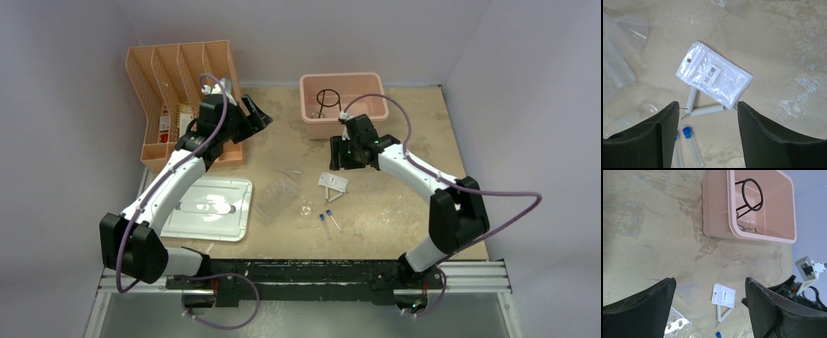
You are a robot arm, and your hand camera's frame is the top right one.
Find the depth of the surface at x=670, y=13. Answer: I'd say 23.2 cm.
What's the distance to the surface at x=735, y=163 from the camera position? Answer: Approximately 28.8 cm.
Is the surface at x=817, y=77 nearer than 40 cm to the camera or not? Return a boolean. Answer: true
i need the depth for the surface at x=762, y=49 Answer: Estimated at 22.1 cm.
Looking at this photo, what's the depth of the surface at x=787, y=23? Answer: 20.6 cm, roughly.
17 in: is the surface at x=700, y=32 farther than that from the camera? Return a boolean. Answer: false
